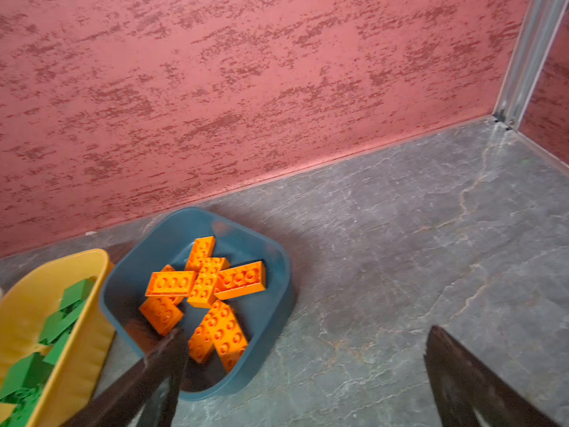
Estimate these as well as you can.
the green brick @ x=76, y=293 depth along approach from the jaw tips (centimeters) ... 20.9
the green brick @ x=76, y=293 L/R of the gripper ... left
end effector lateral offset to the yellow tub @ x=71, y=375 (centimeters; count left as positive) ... +25.3
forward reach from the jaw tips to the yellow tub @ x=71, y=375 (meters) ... 0.100
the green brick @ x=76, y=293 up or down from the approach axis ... down
